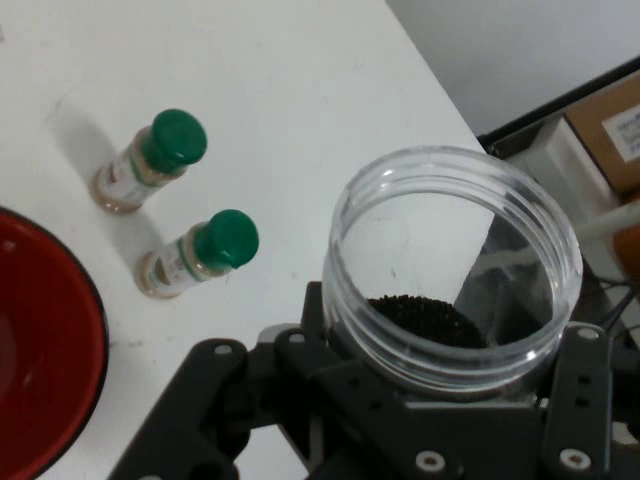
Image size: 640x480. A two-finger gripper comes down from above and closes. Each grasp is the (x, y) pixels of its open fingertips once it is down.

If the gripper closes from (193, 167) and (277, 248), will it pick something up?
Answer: No

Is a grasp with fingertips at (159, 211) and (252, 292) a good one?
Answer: Yes

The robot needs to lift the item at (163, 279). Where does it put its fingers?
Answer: [[185, 210], [233, 289]]

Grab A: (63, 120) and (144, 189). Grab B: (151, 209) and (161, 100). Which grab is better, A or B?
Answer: B

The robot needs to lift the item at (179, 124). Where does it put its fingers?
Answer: [[125, 118], [192, 188]]

